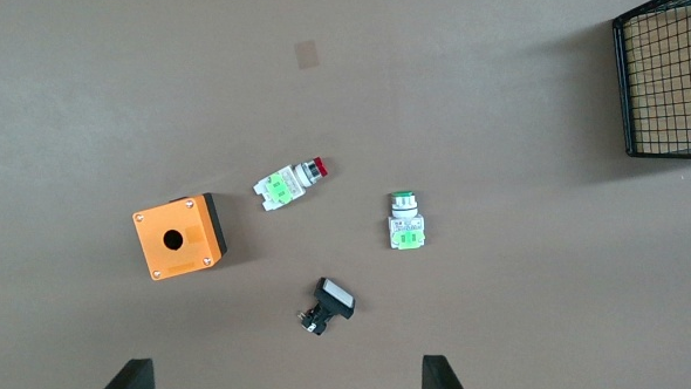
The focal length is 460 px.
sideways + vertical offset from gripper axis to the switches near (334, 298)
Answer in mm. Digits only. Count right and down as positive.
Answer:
(26, 86)
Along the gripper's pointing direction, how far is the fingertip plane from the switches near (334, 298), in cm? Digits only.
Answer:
35.2
